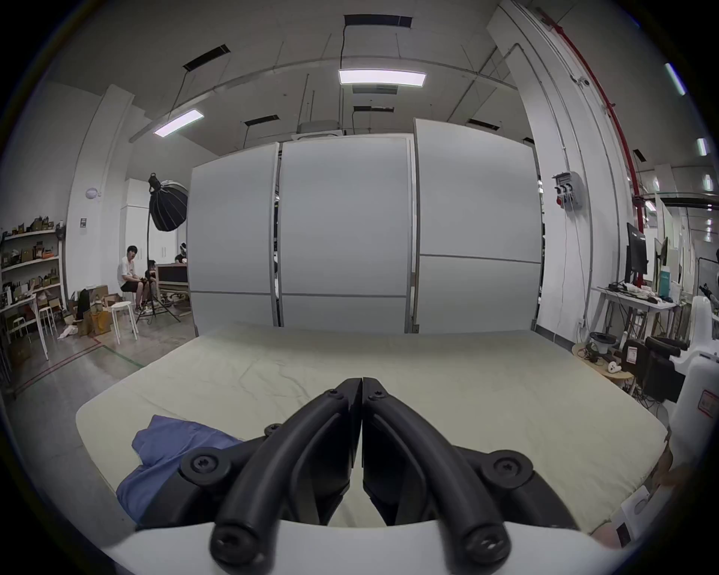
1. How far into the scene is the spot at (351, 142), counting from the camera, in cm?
Looks like 135.5 cm.
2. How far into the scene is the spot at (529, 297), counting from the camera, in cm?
Looks like 146.4 cm.
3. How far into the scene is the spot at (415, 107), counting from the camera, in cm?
Looks like 458.2 cm.
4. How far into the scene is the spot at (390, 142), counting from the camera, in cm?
Looks like 134.0 cm.
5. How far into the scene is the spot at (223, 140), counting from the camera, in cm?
Looks like 527.2 cm.
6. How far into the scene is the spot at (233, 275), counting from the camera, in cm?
Looks like 154.6 cm.
